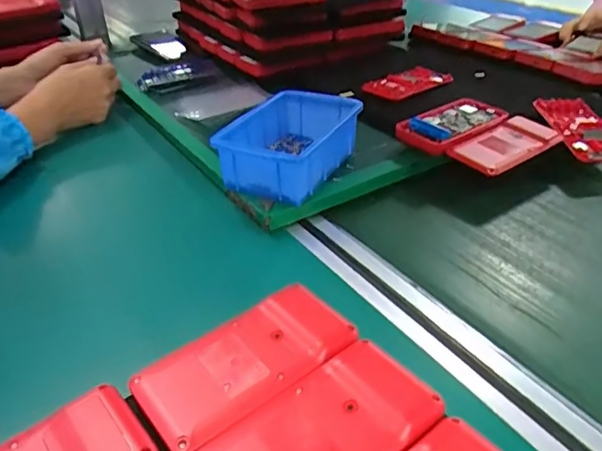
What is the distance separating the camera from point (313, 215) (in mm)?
508

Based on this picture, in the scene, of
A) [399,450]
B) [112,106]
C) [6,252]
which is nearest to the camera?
[399,450]

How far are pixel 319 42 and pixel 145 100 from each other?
26.3 cm

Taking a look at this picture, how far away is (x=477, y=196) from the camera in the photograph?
522mm

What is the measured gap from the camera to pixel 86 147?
0.647m

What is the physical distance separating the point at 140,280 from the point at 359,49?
1.477ft

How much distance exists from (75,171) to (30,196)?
56 mm

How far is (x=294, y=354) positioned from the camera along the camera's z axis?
0.980 feet

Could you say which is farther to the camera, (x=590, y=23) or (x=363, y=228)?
(x=590, y=23)

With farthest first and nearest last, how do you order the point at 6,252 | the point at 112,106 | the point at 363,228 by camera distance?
the point at 112,106 > the point at 6,252 > the point at 363,228

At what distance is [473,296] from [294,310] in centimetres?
17.9

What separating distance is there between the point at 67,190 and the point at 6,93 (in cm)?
26.8

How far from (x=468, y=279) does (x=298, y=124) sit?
26.0 centimetres

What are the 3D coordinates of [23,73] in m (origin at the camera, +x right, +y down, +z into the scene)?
(-0.382, -0.209, 0.740)

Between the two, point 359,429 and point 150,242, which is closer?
point 359,429

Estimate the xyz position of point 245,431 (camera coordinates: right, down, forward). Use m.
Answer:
(-0.027, 0.101, 0.263)

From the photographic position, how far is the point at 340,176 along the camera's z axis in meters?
0.533

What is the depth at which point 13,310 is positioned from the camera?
0.630 meters

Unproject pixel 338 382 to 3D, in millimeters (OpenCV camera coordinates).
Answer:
(20, 82, 282)

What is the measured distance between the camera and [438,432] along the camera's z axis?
0.835 ft

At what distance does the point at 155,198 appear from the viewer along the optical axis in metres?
0.644

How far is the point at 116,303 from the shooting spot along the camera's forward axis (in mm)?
676

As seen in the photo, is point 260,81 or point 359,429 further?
point 260,81
